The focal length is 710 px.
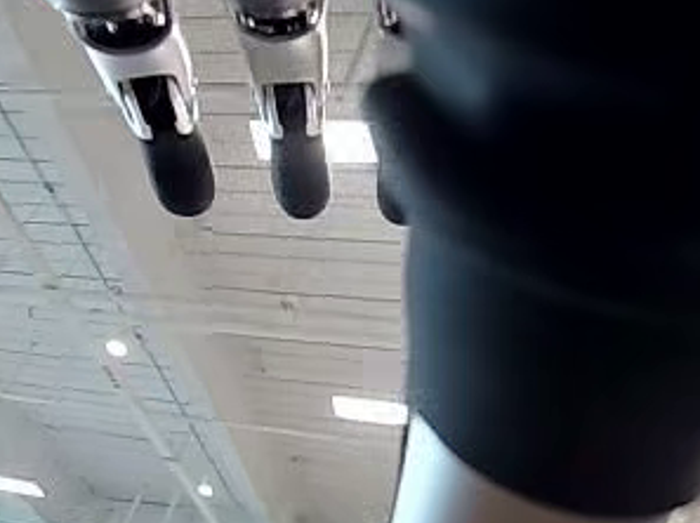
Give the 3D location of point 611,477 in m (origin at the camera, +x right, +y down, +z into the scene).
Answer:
(0.024, 0.020, 0.064)

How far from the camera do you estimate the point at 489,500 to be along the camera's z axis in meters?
0.068

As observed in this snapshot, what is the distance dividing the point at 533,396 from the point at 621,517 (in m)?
0.018

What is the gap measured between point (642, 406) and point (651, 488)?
0.013m

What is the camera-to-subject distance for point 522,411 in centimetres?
6.2

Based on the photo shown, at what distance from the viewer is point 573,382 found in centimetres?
6.0

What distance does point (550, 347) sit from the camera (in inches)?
2.32

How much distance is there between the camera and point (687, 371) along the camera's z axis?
0.195 feet

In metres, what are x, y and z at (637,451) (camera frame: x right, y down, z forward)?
(0.026, 0.017, 0.063)

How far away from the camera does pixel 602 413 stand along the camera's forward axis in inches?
2.40

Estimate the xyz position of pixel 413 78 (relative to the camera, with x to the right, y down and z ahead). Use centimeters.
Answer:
(0.5, -1.4, 5.9)

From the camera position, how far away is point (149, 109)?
0.166m

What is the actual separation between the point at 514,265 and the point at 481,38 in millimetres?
17

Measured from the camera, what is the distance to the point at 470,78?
5.4 centimetres

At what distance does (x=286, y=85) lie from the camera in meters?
0.154
